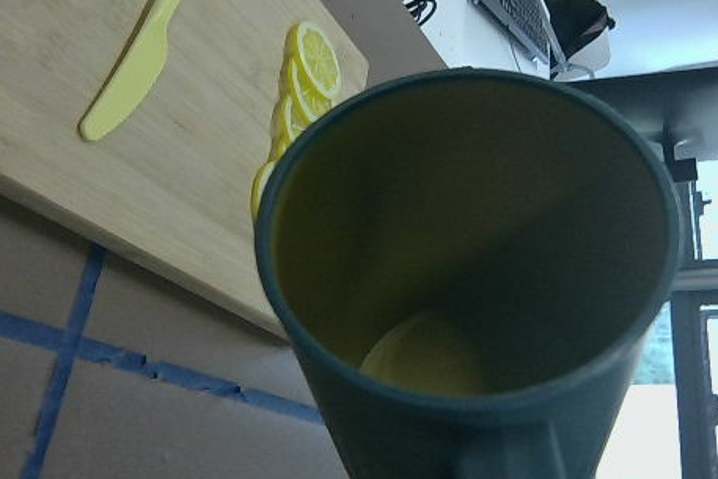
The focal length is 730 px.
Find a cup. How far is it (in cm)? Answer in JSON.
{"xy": [468, 228], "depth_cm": 18.1}
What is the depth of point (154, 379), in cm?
38.0
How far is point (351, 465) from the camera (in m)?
0.139
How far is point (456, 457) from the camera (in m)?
0.109
